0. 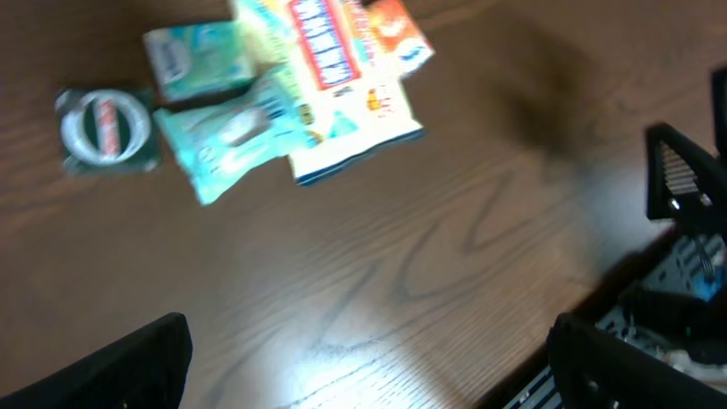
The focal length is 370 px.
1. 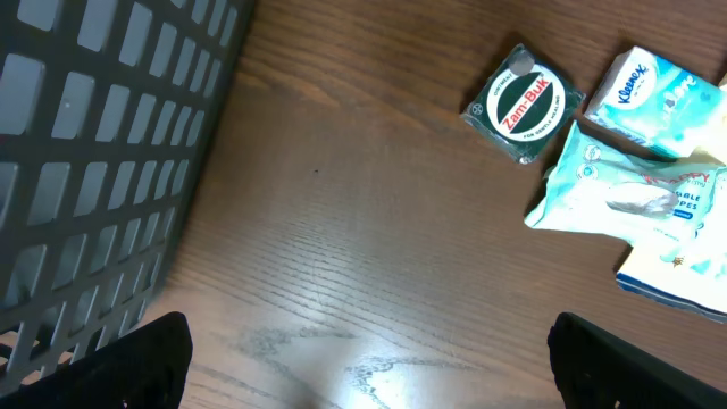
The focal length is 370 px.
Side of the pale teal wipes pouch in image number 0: left.
